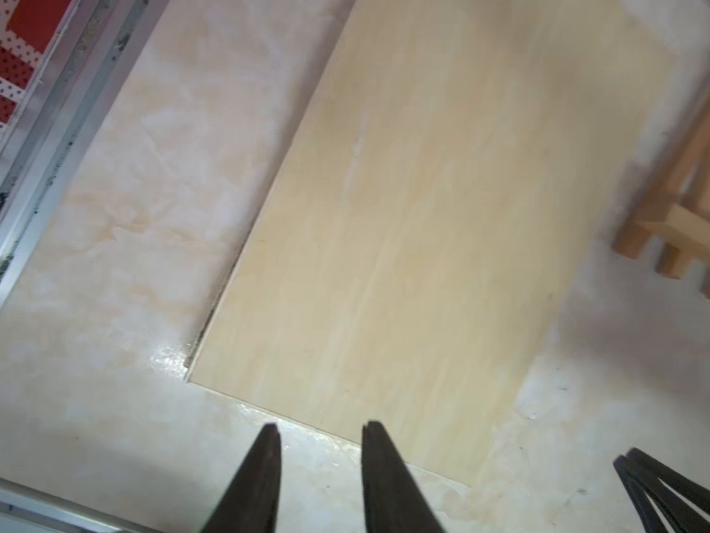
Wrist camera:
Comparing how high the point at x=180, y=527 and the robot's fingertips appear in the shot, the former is lower.
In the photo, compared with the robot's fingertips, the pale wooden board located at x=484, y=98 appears higher.
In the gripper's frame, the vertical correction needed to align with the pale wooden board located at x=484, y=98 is 80 millimeters up.
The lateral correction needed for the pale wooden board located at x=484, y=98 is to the right.
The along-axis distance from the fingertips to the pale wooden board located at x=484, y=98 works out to 250 millimeters.
